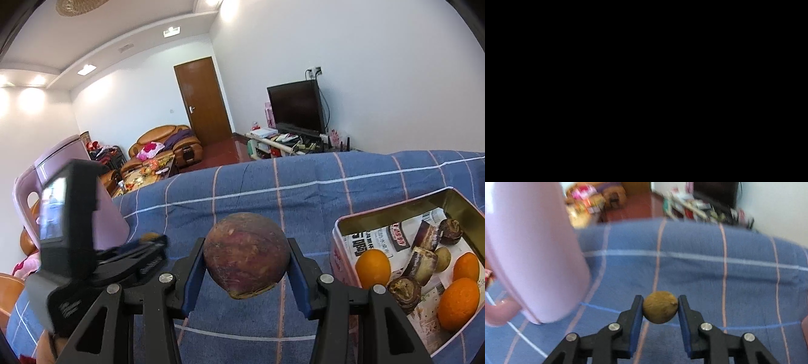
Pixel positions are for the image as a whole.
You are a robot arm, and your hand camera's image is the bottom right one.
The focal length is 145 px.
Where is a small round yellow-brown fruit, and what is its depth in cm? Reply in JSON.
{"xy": [660, 307], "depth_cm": 10.3}
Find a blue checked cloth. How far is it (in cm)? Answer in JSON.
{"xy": [711, 271], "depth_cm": 18.2}
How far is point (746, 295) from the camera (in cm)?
16.8
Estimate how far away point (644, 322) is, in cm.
15.7
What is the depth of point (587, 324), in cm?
15.1
